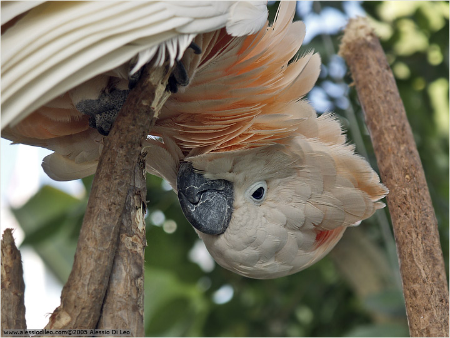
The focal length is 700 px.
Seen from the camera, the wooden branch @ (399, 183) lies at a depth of 47 cm.
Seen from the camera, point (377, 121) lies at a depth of 50 cm.
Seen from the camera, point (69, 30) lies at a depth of 35 cm.
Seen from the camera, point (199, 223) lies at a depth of 41 cm.
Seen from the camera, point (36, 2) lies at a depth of 36 cm.
